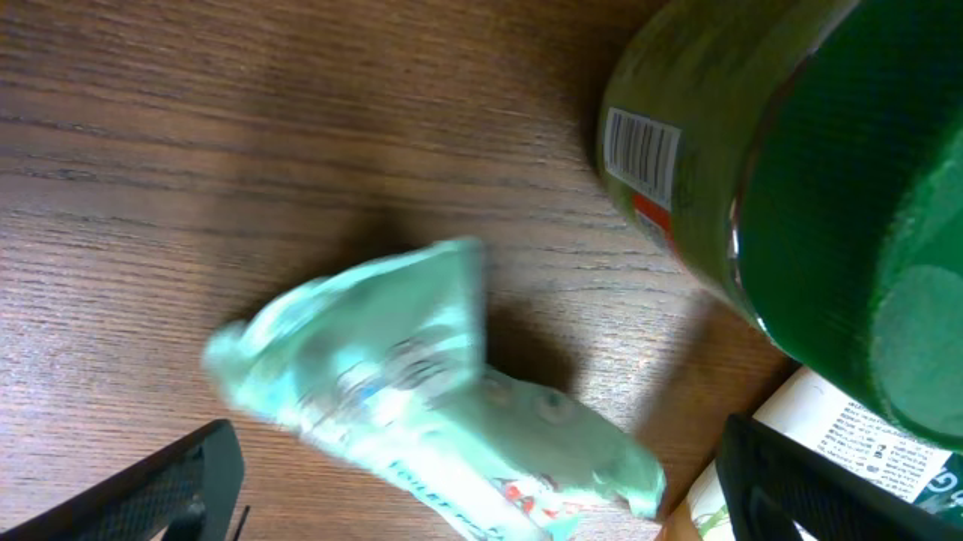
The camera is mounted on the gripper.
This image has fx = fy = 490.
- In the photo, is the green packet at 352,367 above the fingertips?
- Yes.
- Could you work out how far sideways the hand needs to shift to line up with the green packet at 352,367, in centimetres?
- Maybe 2.6 cm to the left.
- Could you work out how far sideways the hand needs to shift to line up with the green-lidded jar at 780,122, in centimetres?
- Maybe 3.7 cm to the right.
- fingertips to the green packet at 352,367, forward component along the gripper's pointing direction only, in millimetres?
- The green packet at 352,367 is 11 mm ahead.
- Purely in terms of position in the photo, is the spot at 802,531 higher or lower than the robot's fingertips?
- In the photo, the spot at 802,531 appears lower than the robot's fingertips.
